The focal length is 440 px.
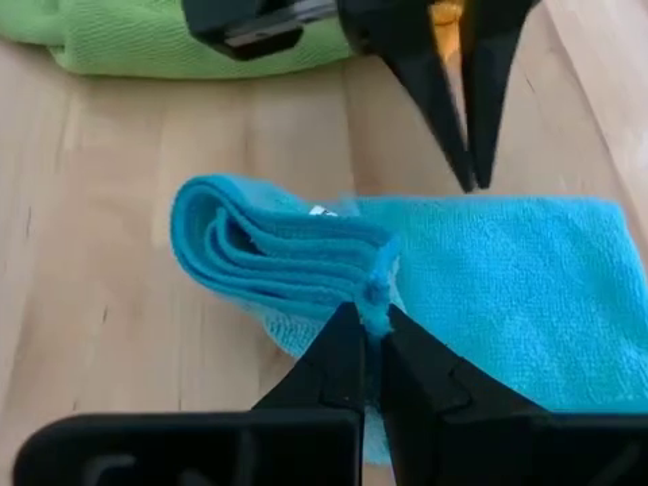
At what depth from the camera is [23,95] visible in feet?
0.72

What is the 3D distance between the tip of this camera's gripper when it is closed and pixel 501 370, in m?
0.08

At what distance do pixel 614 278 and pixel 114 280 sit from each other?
0.20 meters

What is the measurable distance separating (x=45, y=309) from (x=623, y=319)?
22.7 cm

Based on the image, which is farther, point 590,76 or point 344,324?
point 590,76

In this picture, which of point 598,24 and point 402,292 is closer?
point 402,292

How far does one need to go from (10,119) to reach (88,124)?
3.7cm

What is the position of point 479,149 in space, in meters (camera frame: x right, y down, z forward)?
(0.059, -0.035, 0.163)

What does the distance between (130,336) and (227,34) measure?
0.412 ft

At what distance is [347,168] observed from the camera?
0.21 m

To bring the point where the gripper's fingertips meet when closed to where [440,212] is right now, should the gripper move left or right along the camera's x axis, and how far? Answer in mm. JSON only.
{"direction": "right", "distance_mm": 38}

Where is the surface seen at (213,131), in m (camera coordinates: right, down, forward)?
(-0.054, -0.055, 0.217)

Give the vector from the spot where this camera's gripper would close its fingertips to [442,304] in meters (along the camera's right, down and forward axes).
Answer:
(0.033, 0.005, 0.064)

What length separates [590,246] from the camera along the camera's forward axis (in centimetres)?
18.0

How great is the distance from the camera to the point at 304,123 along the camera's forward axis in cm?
22.2

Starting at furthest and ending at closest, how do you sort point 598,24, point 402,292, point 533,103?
point 598,24, point 533,103, point 402,292

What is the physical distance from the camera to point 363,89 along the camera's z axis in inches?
9.21

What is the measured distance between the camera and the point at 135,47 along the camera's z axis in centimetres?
20.7

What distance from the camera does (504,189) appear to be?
0.21 metres

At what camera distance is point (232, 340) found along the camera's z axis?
17.3 centimetres

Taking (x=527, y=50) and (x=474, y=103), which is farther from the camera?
(x=527, y=50)

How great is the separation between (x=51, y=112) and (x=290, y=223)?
165mm

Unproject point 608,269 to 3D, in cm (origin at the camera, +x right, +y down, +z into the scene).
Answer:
(11.7, 1.1, 17.5)

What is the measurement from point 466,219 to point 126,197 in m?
0.15

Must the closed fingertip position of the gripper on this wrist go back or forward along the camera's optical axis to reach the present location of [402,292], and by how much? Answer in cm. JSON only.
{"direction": "forward", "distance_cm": 6.6}

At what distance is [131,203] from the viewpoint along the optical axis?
19.7cm

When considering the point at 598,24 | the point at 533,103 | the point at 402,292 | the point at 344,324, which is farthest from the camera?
the point at 598,24
